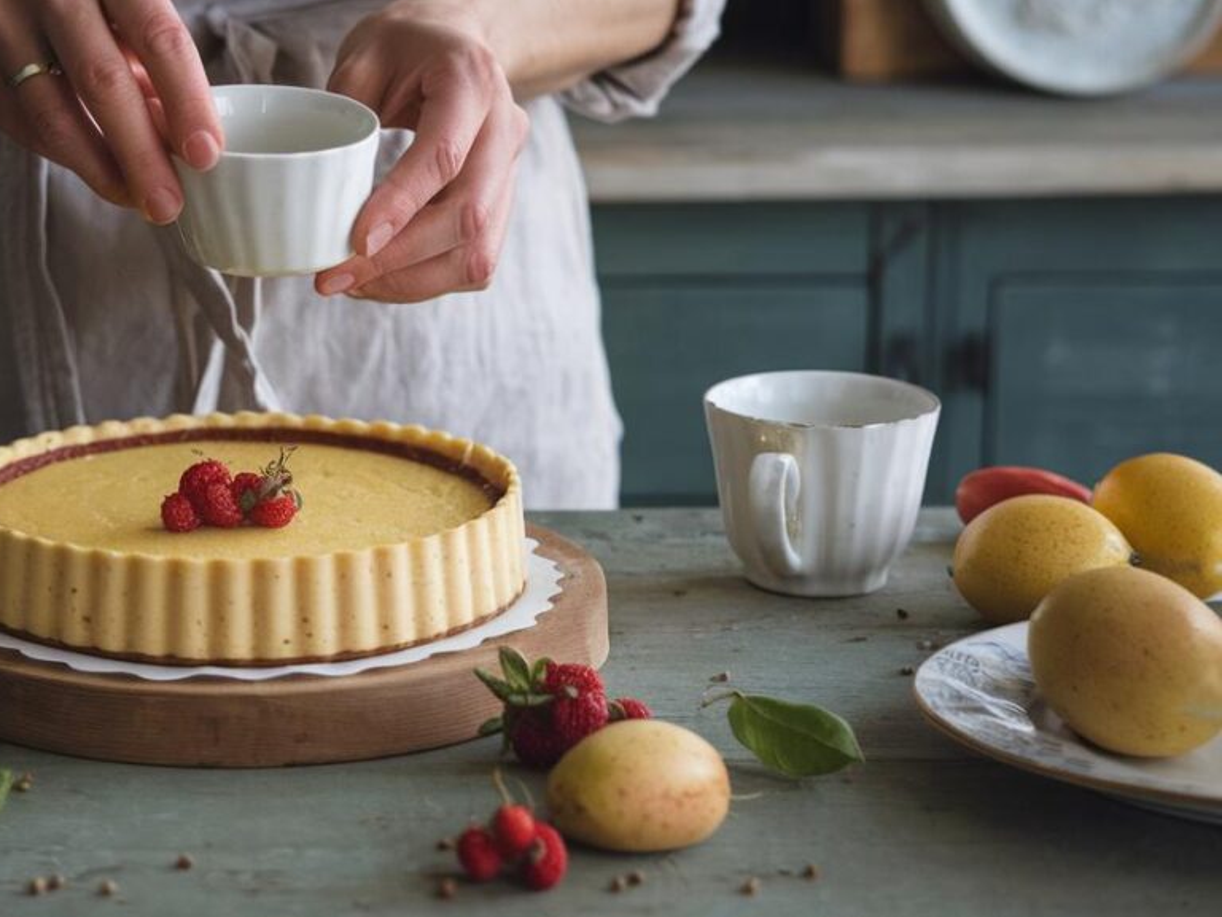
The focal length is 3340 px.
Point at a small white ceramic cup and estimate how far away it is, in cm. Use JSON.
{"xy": [820, 475], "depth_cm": 139.4}
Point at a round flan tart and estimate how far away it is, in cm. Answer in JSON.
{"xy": [241, 580], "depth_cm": 126.6}
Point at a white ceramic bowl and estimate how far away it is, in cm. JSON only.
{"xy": [279, 182], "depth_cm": 128.5}
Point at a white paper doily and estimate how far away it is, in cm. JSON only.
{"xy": [137, 669], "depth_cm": 126.7}
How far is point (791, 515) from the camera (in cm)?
139.9
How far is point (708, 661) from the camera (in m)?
1.341
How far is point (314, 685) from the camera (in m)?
1.248
